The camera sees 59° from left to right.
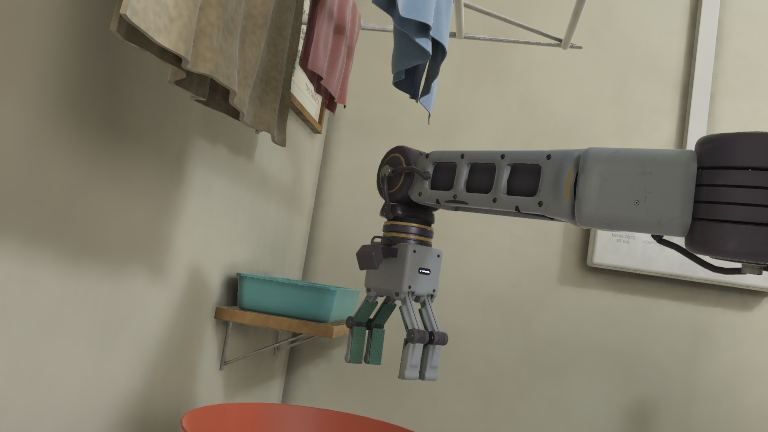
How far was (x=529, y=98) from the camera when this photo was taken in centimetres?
160.1

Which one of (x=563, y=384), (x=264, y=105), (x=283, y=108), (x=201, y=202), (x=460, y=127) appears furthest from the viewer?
(x=460, y=127)

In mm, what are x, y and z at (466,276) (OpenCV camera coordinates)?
(192, 141, 1569)

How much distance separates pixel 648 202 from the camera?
1.840 feet

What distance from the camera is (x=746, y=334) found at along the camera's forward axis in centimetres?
147.4

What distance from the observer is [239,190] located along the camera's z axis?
1.136 metres

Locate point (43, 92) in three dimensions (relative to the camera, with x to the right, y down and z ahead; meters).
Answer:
(-0.311, -0.113, 0.617)

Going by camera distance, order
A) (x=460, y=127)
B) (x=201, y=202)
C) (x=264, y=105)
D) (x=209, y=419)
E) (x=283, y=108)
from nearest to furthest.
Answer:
(x=209, y=419), (x=264, y=105), (x=283, y=108), (x=201, y=202), (x=460, y=127)

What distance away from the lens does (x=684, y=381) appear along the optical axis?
147.9cm

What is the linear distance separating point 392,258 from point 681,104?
3.454ft

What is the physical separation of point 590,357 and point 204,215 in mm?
942

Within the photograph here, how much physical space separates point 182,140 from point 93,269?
23.6cm

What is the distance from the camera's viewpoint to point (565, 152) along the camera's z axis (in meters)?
0.625

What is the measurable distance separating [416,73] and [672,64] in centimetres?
108.2

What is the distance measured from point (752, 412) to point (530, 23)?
3.295 ft

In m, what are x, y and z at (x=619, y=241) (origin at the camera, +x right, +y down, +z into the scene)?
(0.510, 0.055, 1.461)

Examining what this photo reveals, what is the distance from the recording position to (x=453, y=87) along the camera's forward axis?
1.629m

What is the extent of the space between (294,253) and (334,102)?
0.548 m

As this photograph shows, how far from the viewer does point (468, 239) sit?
1.579 meters

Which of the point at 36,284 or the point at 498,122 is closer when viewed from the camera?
the point at 36,284

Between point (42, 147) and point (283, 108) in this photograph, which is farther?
point (283, 108)

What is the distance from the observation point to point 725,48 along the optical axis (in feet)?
5.104

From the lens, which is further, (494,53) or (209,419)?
(494,53)
